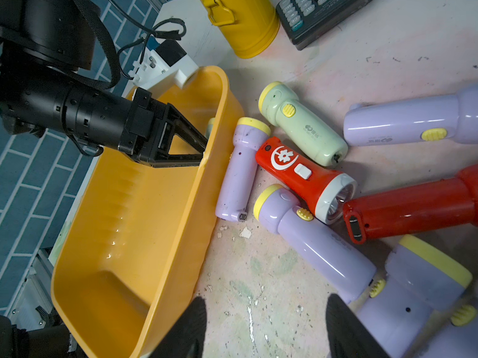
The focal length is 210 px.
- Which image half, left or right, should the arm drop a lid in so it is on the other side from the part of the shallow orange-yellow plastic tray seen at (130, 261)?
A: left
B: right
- B
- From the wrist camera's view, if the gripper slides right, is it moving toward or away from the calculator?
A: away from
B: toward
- B
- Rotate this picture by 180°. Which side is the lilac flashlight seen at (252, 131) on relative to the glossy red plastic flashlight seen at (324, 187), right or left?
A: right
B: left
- A
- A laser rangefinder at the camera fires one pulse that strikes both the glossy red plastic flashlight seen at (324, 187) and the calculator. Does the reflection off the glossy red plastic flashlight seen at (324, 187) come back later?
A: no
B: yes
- A
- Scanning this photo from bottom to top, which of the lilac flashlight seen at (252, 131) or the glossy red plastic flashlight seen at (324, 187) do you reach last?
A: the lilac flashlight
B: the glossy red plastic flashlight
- A
